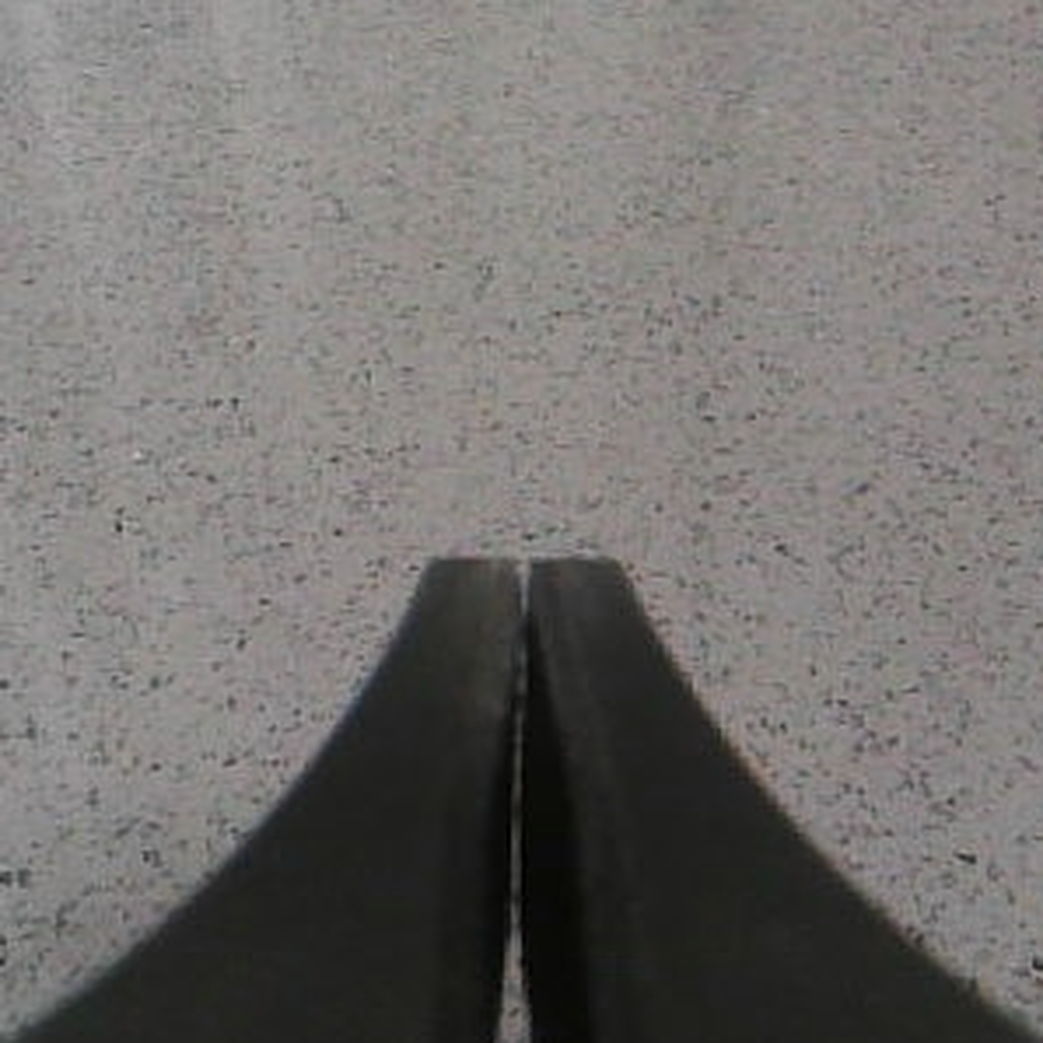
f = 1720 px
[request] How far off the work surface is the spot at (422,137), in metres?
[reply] 0.000m
